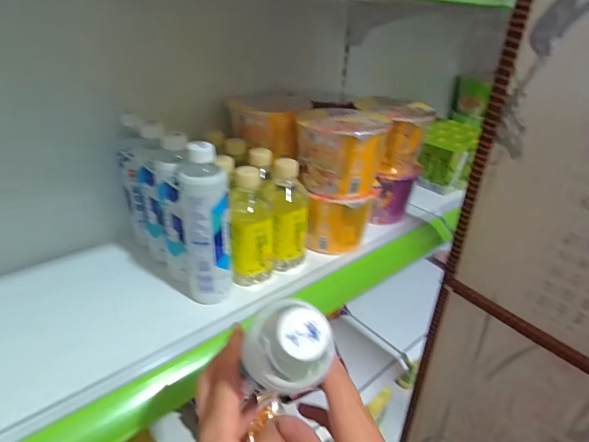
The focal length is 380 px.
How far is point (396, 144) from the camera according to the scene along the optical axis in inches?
25.41

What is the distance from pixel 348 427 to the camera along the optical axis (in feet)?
0.790

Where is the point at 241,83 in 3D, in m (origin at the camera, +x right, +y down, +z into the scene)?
(-0.143, -0.371, 1.016)

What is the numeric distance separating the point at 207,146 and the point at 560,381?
0.662 metres

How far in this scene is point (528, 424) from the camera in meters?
0.689

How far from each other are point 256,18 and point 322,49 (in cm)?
20.5

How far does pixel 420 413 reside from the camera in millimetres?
927

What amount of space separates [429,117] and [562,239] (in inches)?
10.82

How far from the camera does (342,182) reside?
1.849ft

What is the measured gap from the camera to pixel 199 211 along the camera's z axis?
44.9 cm

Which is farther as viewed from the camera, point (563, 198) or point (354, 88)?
point (354, 88)

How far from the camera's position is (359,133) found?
0.506 metres

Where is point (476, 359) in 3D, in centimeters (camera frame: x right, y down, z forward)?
(35.5, 27.1, 73.7)

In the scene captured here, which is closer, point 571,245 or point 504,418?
point 571,245

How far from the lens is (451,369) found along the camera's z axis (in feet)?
2.609

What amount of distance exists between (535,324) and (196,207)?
1.935 ft

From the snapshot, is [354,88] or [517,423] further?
[354,88]

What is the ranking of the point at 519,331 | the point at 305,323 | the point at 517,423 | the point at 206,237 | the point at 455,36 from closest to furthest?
the point at 305,323
the point at 206,237
the point at 519,331
the point at 517,423
the point at 455,36

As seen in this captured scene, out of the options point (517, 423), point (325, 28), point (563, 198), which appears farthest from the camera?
point (325, 28)

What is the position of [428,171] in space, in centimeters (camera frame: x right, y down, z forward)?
(31.2, -11.4, 87.8)

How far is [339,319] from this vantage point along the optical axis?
39.59 inches

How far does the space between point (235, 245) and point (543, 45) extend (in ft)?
1.628

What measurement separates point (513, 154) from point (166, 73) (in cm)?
63.1
